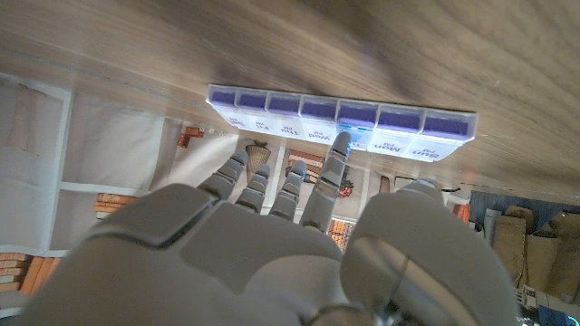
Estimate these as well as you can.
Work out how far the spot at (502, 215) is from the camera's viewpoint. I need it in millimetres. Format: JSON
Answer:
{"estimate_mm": 1512}
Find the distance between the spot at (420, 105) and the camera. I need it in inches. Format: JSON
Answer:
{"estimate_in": 5.8}
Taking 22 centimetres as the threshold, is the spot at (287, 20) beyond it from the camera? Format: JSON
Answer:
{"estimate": false}
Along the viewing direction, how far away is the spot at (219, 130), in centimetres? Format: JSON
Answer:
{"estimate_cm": 55.8}
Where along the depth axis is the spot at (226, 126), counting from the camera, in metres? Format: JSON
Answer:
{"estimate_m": 0.458}
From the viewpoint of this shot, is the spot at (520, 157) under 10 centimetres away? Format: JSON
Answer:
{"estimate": false}
